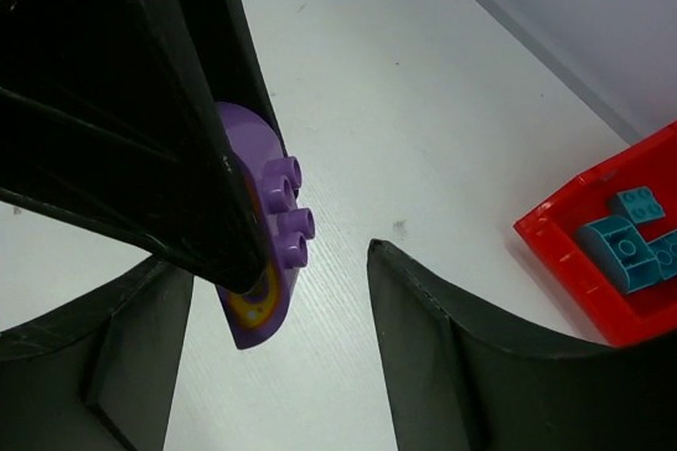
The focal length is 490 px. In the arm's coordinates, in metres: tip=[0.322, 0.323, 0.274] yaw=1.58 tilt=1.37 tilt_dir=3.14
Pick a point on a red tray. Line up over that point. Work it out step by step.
Red tray: pixel (631, 319)
Going straight down, the gripper lands at: (278, 249)
Offset right in the image ≈ 0.268 m
Offset up in the image ≈ 0.034 m (as if seen from straight overhead; perspective puts the point's pixel below the landing spot)
Image right, in the arm's axes = (cos(yaw), sin(yaw)) = (cos(1.58), sin(1.58)) = (-0.009, 1.000)
Image up, in the arm's axes = (-sin(yaw), cos(yaw)) = (-1.000, -0.009)
Move = offset right · image right + offset up · image up = 0.268 · (-0.009, 1.000) + 0.034 · (-1.000, -0.009) = (-0.036, 0.268) m
Target = tip + move = (0.322, 0.323) + (-0.036, 0.268) = (0.286, 0.591) m
Distance to move = √((-0.036)² + 0.268²) = 0.270 m
Lined up to begin with (within 0.02 m)? 0.270 ≥ 0.02, so no
